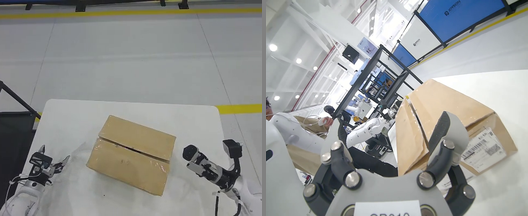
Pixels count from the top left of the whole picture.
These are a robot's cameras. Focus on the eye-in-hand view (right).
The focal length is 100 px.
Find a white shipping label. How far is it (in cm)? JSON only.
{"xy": [482, 149], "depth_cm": 20.8}
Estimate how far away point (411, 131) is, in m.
0.321
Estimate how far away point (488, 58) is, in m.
1.207
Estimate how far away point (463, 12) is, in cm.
164.4
